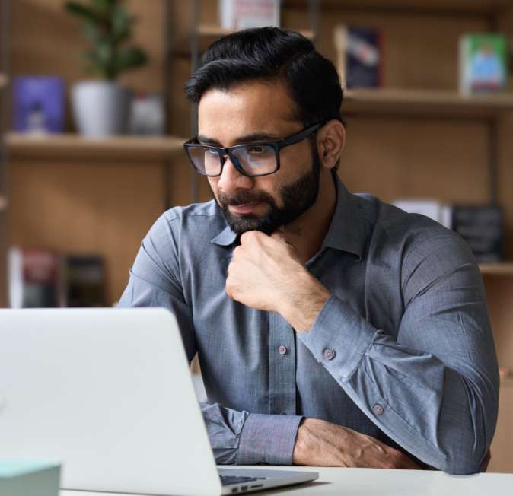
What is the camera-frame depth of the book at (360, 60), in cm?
304.9
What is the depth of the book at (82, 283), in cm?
298.2
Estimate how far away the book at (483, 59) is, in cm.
307.4
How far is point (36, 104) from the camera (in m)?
2.96
